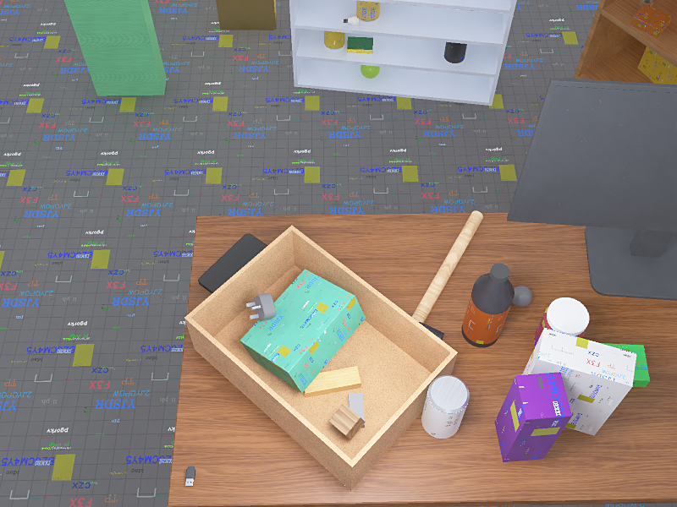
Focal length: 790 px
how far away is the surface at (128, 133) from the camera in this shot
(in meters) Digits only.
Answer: 2.81
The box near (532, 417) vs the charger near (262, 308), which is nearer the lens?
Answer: box
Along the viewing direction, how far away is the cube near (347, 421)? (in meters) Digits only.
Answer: 1.29
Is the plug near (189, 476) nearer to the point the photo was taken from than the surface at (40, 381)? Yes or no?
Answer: Yes
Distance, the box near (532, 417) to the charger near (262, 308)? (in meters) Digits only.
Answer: 0.47
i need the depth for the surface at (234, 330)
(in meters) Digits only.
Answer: 1.44
